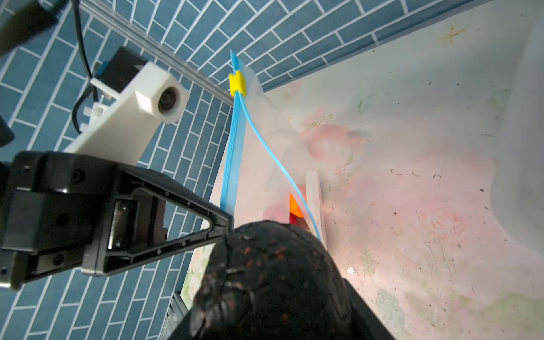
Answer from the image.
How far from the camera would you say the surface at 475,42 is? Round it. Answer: 28 centimetres.
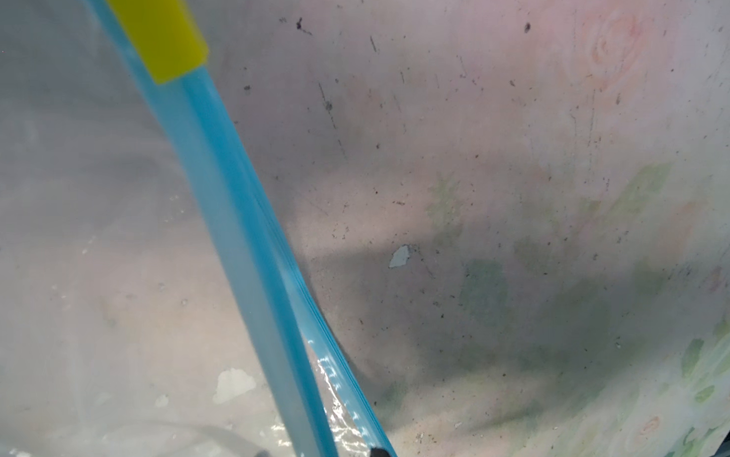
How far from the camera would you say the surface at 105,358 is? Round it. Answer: 12 centimetres.
